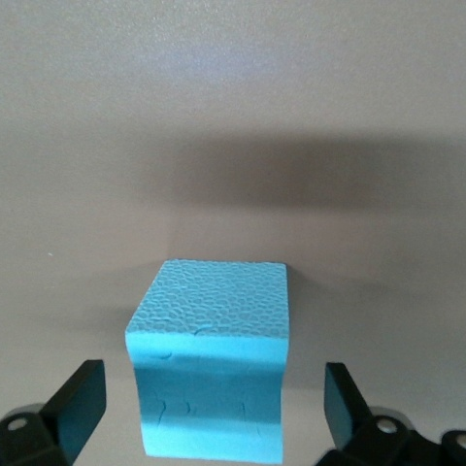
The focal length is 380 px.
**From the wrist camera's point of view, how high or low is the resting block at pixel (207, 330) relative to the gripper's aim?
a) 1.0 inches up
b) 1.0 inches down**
a

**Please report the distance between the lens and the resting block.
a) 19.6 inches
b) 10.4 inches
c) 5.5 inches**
c

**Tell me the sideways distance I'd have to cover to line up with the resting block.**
0.1 inches left

